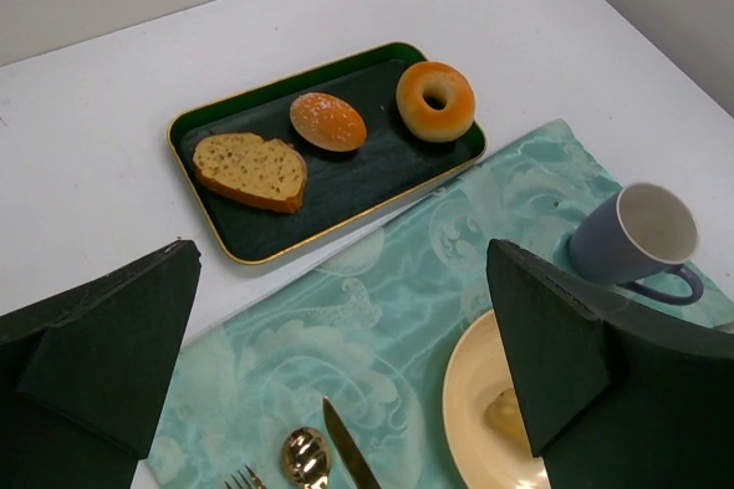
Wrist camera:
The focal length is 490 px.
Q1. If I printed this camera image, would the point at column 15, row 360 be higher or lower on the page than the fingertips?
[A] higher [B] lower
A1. B

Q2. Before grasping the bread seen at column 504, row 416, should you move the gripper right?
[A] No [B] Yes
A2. B

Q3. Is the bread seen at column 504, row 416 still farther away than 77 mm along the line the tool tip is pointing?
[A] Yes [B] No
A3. B

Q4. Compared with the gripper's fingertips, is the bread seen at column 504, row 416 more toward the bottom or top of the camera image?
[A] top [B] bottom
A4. B

